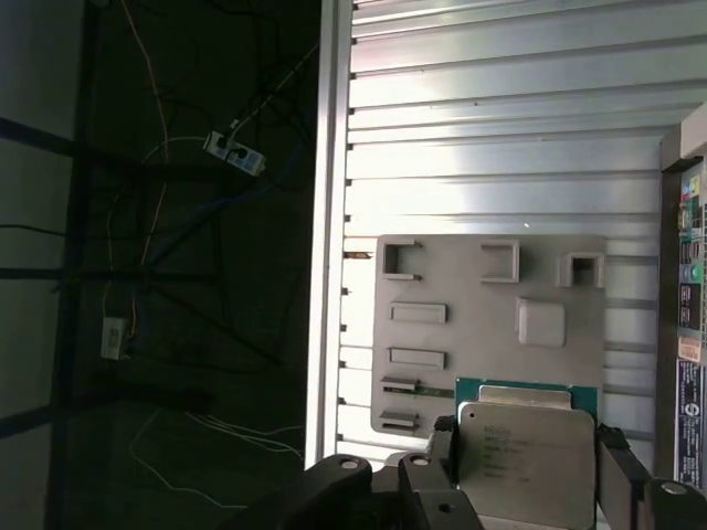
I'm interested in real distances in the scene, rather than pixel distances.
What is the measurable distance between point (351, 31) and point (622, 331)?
40.5cm

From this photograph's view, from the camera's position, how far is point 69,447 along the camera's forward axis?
154.2 centimetres

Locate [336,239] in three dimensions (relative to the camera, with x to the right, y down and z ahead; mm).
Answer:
(-16, -37, 472)

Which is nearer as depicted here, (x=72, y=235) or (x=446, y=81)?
(x=446, y=81)

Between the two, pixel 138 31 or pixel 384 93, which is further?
pixel 138 31

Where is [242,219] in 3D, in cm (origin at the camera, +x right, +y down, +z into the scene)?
(-33.1, -16.5, 133.0)

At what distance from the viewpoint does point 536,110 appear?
0.411m

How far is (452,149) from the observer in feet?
1.437

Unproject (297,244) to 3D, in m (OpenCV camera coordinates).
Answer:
(-0.155, -0.084, 1.268)

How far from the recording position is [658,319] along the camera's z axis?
0.364 meters

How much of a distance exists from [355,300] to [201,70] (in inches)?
48.38

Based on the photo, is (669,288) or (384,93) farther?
(384,93)

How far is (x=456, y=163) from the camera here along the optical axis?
17.16 inches

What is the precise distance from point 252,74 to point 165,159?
40.7cm

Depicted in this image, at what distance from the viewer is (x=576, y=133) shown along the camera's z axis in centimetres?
39.8

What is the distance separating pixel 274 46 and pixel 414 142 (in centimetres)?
103.8

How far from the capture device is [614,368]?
37.9cm

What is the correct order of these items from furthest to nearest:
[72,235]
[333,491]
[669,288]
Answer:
[72,235], [669,288], [333,491]

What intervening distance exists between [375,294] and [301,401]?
2.918 feet

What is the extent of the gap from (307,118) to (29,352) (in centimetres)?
113.7

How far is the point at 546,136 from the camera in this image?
0.408 metres

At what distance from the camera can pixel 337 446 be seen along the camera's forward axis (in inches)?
18.34

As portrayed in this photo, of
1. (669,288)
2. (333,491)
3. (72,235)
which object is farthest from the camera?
(72,235)
